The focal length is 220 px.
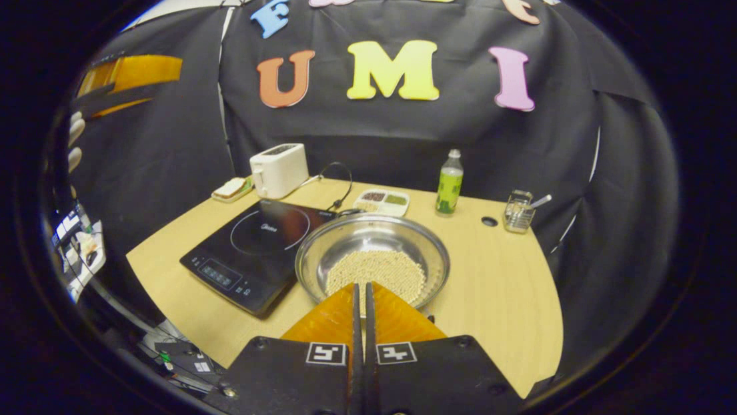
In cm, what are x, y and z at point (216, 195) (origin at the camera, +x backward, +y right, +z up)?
(-65.7, -56.9, 4.9)

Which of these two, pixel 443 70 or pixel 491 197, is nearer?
pixel 443 70

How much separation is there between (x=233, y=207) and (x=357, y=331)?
2.341 feet

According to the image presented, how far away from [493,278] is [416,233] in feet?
0.697

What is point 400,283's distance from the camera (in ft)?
1.302

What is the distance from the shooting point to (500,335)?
0.259 metres

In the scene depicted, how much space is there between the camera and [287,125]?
2.761 feet

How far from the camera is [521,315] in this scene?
284 mm

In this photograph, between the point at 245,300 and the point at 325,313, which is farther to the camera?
the point at 245,300

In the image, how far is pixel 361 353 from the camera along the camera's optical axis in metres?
0.072

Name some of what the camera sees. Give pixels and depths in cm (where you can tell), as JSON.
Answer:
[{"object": "light wood table", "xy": [503, 290], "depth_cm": 35.3}, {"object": "black glass induction cooktop", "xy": [250, 244]}, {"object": "dark handle stub", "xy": [347, 211]}, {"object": "shiny round steel pot", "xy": [372, 260], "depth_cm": 45.1}]

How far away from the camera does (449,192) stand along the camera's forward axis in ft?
1.856

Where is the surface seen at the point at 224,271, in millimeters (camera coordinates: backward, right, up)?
(-332, -279, -144)

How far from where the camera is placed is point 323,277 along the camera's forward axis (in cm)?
39.5

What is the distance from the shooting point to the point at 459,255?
0.467m

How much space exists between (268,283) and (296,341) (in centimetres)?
31.0

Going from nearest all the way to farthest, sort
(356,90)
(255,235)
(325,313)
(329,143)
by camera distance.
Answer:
(325,313), (255,235), (356,90), (329,143)

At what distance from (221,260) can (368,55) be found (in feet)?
3.038
